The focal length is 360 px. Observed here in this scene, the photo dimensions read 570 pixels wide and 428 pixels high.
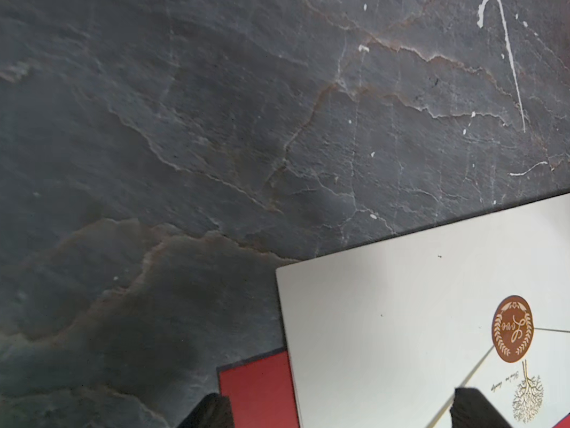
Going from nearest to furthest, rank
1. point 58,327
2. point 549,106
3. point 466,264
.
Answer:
1. point 58,327
2. point 466,264
3. point 549,106

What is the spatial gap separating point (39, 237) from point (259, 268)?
0.057 meters

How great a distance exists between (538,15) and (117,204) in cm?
21.3

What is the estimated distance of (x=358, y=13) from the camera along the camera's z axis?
13.1cm

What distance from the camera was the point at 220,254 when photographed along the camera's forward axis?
11.6 centimetres

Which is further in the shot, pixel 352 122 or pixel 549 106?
pixel 549 106

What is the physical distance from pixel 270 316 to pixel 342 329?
2.9 centimetres

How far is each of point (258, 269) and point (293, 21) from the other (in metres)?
0.079

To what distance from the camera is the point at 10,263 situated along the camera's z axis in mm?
99

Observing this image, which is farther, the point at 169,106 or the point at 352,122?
the point at 352,122

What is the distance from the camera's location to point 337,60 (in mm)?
129

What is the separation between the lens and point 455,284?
0.499 feet

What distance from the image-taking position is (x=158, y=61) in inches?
4.28

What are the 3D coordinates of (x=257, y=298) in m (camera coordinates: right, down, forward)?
(-0.008, 0.026, 0.120)

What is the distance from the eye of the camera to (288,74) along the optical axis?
0.402ft

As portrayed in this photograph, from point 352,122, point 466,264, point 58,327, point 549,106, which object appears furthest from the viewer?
point 549,106

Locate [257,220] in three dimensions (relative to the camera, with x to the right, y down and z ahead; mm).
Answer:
(-8, 2, 120)

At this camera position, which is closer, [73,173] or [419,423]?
[73,173]

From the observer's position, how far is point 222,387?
11.7 centimetres

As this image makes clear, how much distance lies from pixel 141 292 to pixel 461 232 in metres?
0.129

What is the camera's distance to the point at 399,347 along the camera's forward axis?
5.57 inches

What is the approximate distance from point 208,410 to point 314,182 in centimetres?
7.2

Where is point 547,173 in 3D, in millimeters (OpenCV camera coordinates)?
(145, -21, 177)
